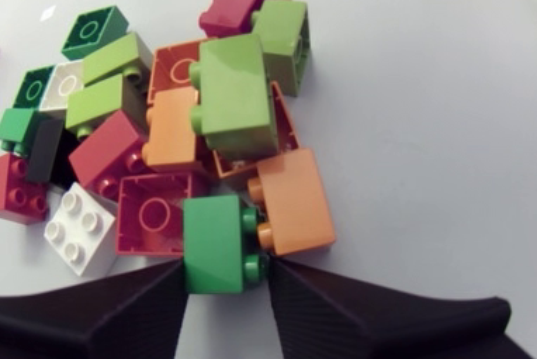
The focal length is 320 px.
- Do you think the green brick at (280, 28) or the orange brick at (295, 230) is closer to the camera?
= orange brick
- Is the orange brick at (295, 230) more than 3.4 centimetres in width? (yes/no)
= No
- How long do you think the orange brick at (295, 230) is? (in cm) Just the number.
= 3.1
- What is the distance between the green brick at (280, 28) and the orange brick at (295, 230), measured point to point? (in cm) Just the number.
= 7.9
